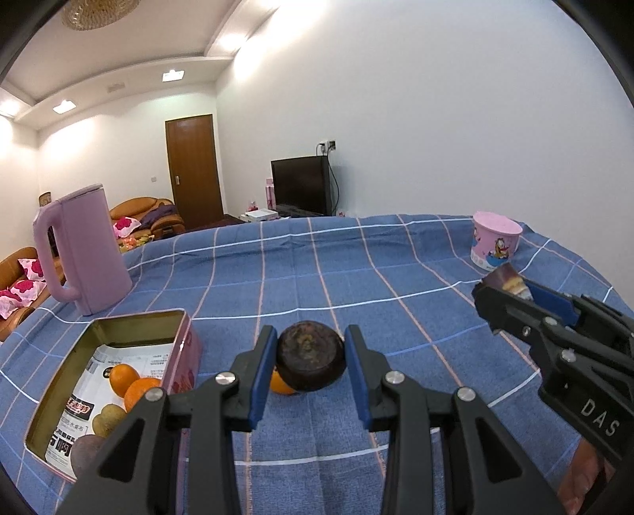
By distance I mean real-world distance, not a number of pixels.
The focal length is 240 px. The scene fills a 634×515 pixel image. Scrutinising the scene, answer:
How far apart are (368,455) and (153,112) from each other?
4.740 metres

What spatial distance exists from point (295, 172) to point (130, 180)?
3.169 metres

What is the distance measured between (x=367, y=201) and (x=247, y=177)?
6.992 feet

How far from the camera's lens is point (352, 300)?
0.997 feet

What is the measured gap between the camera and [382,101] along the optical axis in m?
1.109

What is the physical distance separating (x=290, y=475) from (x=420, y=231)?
429 millimetres

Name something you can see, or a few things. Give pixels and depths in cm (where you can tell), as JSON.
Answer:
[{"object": "dark round fruit", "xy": [310, 361], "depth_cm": 11.0}, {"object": "open tin", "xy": [131, 329], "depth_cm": 22.2}, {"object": "woven blue checked tablecloth", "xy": [396, 258], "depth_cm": 40.4}, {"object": "pink kettle", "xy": [85, 246]}]

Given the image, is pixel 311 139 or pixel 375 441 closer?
pixel 375 441

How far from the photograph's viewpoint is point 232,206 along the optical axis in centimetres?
395.8

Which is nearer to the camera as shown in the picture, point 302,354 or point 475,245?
point 302,354

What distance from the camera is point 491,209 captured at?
0.846 meters

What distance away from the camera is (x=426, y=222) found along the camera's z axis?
431 millimetres

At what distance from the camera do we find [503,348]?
0.608ft

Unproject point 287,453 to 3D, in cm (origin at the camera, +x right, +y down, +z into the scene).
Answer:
(-1.6, 12.5, 13.2)

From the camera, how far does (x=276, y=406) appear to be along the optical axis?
0.561 ft

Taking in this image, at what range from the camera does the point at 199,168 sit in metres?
3.713

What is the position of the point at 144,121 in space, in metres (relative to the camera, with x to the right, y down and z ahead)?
(-2.791, -2.520, 2.766)

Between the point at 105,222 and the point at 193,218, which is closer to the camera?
the point at 105,222
